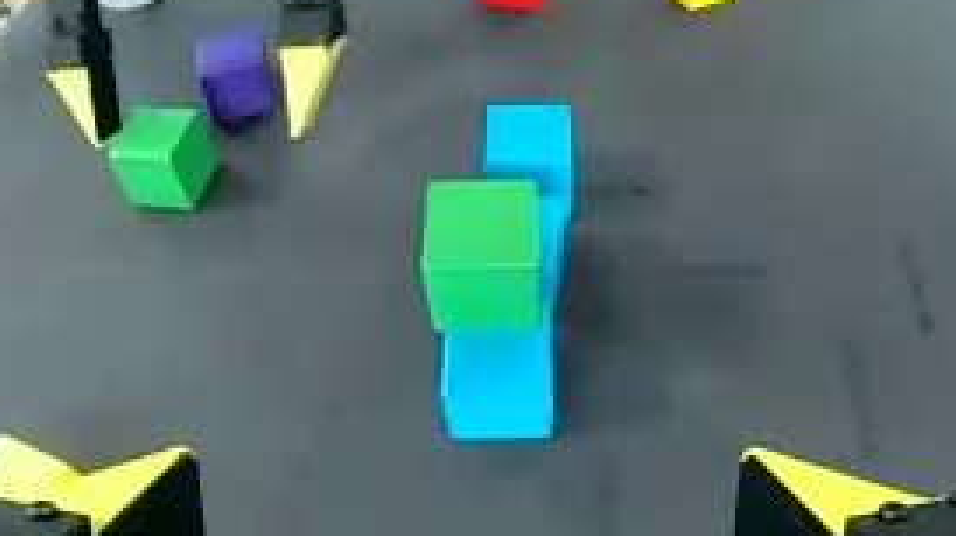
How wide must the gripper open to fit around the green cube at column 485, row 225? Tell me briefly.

3.0 centimeters, roughly.

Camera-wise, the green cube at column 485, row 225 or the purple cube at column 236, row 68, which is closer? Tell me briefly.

The nearer one is the green cube.

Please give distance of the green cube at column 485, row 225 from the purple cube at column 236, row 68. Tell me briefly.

Straight line: 16.6 centimeters.

